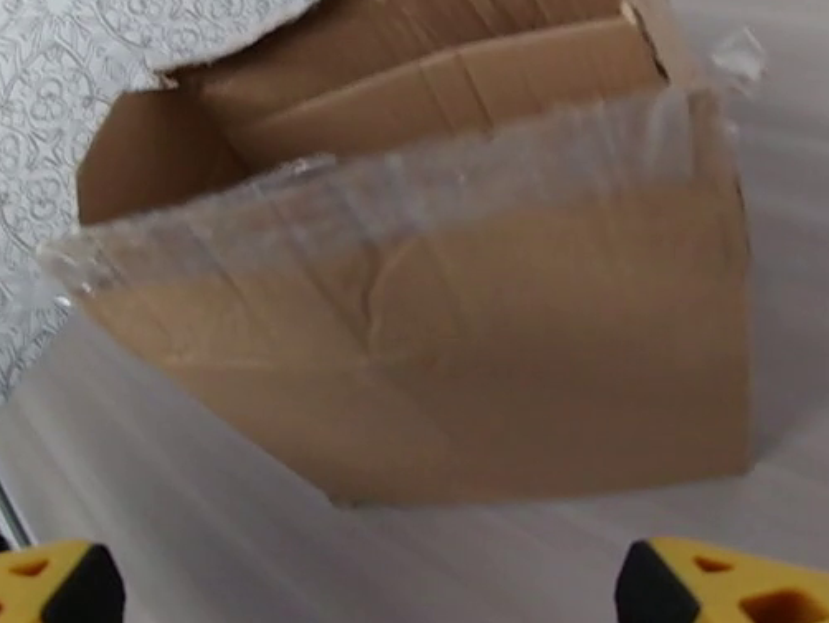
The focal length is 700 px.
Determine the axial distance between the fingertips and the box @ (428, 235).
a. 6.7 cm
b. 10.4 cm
b
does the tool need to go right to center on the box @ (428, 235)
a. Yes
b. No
a
